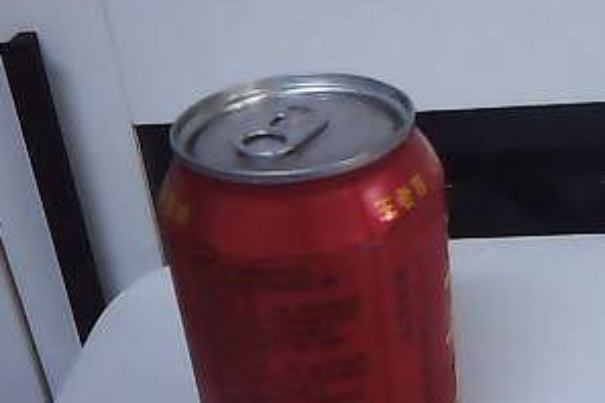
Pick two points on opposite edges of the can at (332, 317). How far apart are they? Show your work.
Physical size ≈ 6.1 cm
Edge pixels: (184, 328), (450, 309)
Size in pixels = √((450 - 184)² + (328 - 309)²) = 267 px
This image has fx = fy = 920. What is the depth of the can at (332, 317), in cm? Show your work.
Depth = focal length × physical size / size in pixels = 920 × 6.1 / 267 = 21.0 cm
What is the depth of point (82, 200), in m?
0.40
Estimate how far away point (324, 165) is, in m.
0.19
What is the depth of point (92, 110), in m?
0.38
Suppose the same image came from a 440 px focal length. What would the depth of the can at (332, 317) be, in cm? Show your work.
Depth = focal length × physical size / size in pixels = 440 × 6.1 / 267 = 10.1 cm
